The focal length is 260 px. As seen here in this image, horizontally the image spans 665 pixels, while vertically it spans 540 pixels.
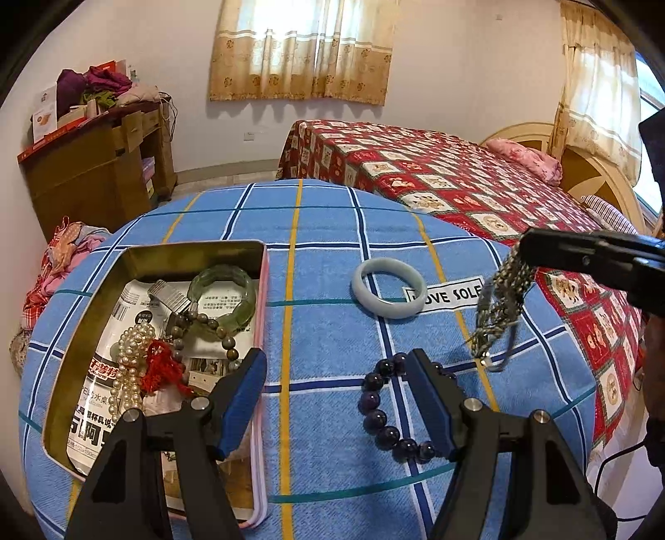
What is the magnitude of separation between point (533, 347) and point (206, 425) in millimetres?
258

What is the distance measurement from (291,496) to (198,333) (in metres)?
0.138

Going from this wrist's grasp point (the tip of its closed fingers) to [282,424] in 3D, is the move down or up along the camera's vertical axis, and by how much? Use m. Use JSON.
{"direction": "down", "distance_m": 0.053}

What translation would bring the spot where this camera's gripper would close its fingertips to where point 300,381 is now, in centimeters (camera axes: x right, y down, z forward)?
(-2.4, 3.1, 3.7)

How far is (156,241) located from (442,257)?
1.106ft

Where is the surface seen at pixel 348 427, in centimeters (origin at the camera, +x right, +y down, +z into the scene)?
(0.8, 9.0, 14.6)

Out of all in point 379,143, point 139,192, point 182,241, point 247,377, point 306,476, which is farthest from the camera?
point 139,192

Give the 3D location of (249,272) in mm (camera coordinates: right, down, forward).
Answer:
(-76, -12, 218)

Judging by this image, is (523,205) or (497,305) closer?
(497,305)

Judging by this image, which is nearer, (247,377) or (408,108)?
(247,377)

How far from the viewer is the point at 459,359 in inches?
7.53

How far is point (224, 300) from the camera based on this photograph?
0.209m

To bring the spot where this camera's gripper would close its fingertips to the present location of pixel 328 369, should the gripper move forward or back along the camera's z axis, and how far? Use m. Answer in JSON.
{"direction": "forward", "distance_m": 0.046}

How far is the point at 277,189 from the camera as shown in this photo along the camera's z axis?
0.361m

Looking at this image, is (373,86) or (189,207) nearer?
(189,207)

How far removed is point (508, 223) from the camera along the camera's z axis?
415mm

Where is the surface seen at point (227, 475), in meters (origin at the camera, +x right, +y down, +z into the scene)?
(-0.063, 0.111, 0.110)

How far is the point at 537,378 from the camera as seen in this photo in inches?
6.46

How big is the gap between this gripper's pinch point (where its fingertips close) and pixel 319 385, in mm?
50

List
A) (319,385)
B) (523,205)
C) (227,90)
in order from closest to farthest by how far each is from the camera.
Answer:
(319,385) < (523,205) < (227,90)

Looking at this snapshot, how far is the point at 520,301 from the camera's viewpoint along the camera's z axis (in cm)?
12.2

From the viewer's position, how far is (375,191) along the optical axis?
0.558 m

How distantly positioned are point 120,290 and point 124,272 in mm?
18

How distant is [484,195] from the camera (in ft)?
1.719

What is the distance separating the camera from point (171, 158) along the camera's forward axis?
1.567m

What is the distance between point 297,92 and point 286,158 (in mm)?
863

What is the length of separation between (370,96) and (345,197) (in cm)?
212.0
